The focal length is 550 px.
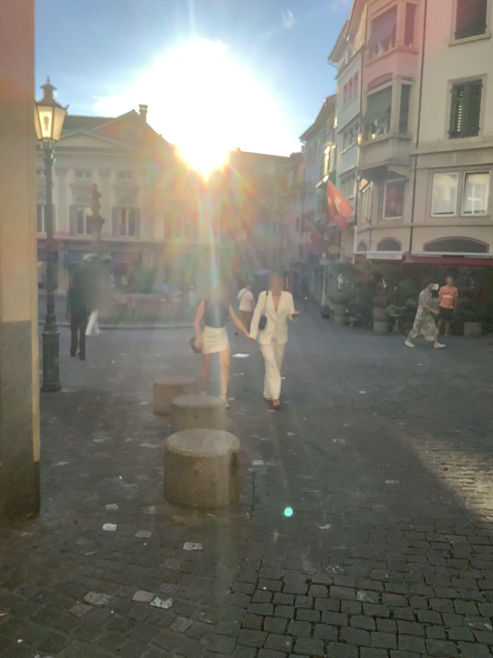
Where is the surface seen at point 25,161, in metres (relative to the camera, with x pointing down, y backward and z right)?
(-0.84, -2.89, -1.15)

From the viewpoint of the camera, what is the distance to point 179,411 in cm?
482

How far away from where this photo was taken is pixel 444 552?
2883 mm

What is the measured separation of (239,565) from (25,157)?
7.70 ft

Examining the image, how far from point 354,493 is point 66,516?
72.3 inches

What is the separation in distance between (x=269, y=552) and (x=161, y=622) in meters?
0.79

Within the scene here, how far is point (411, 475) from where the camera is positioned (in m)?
4.07

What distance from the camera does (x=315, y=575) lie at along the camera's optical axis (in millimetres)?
2627

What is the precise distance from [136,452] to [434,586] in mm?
2522

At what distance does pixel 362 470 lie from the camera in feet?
13.7

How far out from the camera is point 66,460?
160 inches

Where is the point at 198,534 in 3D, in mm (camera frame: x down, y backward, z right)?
(1157, -3002, -260)

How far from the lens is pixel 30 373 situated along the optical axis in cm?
298

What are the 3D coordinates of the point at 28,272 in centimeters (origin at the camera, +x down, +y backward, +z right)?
(-26, -295, -116)

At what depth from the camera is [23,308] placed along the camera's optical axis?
293 centimetres

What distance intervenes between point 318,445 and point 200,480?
5.77ft

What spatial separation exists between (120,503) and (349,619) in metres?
1.58

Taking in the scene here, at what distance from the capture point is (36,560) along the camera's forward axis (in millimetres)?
2623
